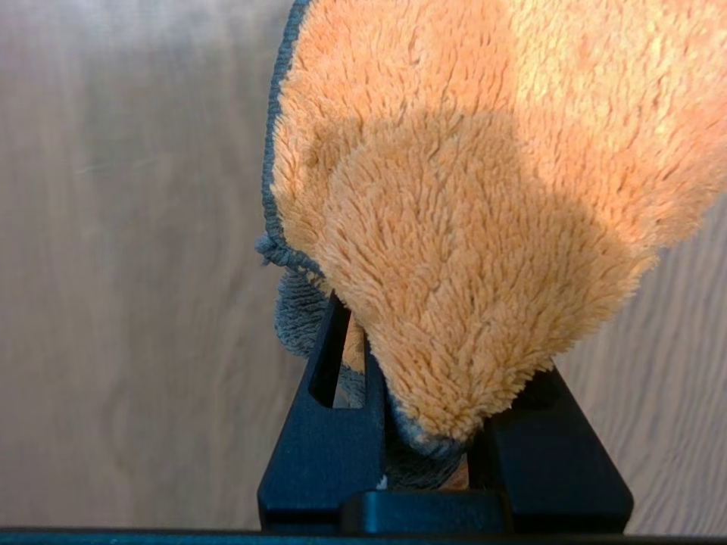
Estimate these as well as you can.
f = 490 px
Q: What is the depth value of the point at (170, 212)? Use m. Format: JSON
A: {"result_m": 0.24}
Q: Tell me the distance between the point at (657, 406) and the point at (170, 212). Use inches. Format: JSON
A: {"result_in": 11}
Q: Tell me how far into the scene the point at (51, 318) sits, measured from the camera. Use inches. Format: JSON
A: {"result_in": 10}
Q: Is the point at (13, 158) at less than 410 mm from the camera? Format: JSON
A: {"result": true}
